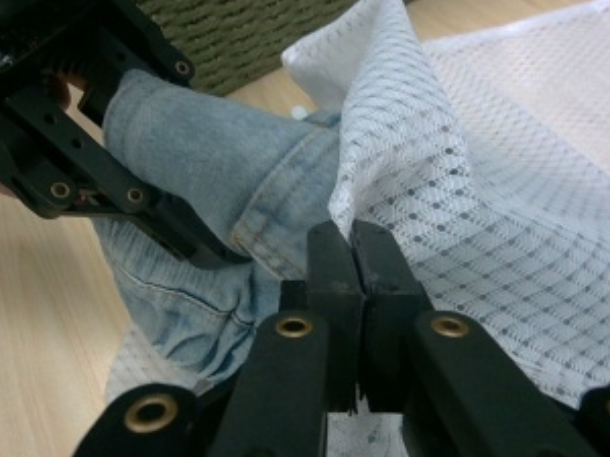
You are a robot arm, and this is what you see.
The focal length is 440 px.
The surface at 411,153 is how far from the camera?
about 14.4 centimeters

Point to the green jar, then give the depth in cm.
This photo doesn't show any green jar.

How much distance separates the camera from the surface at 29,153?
about 14.0 centimeters

